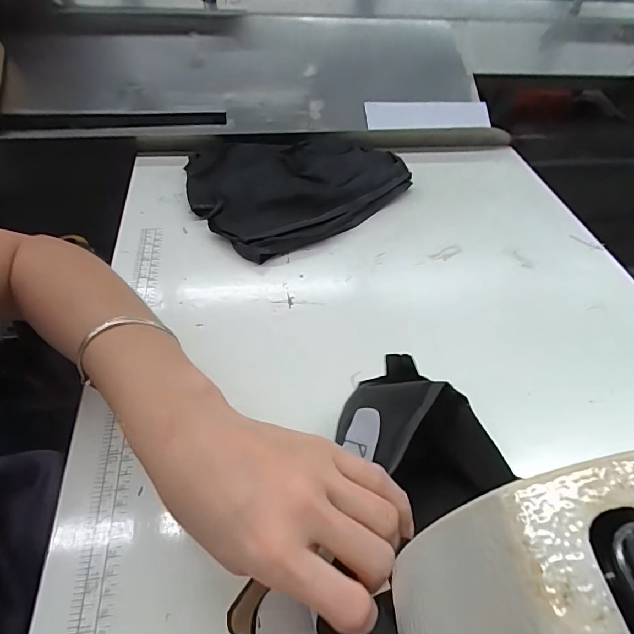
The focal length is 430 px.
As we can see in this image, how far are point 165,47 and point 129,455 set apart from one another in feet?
2.35

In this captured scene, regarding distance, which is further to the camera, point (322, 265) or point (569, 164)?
point (569, 164)

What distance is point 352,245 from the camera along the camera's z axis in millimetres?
456

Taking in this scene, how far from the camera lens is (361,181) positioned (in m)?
0.49

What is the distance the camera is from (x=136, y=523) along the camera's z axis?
267 mm

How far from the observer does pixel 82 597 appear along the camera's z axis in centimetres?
23.9

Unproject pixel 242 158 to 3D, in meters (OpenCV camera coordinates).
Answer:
(-0.091, -0.196, 0.528)

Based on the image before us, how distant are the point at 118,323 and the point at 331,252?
250 millimetres

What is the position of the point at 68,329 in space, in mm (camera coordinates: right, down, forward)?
(-150, 8, 259)

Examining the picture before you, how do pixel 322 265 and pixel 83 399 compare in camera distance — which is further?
pixel 322 265

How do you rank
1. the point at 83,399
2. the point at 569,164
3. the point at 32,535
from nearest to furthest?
the point at 83,399 < the point at 32,535 < the point at 569,164

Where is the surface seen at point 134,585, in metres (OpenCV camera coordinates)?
(-0.105, 0.154, 0.245)

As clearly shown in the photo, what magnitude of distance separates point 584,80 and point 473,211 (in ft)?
2.03

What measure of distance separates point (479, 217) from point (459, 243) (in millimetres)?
64

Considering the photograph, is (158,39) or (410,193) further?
(158,39)

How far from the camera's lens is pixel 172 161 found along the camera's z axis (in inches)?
21.84

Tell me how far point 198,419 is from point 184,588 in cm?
11.1

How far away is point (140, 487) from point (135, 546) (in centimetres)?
3.5

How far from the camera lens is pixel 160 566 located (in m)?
0.25

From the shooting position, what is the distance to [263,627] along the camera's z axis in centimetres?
23.4

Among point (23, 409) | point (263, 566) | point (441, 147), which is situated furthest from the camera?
point (23, 409)

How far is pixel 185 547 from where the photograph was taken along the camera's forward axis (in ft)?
0.85

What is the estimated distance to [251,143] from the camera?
54.5 centimetres
